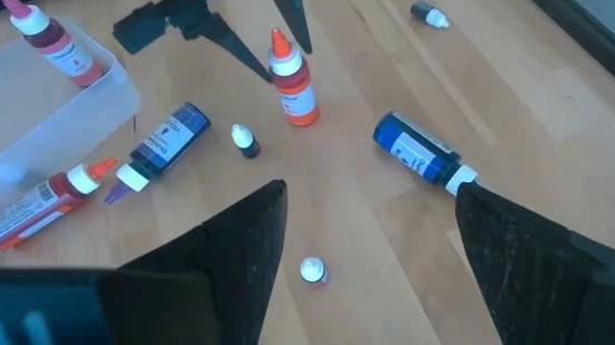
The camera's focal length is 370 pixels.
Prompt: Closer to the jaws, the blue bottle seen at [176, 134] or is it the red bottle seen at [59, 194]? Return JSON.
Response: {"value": "blue bottle"}

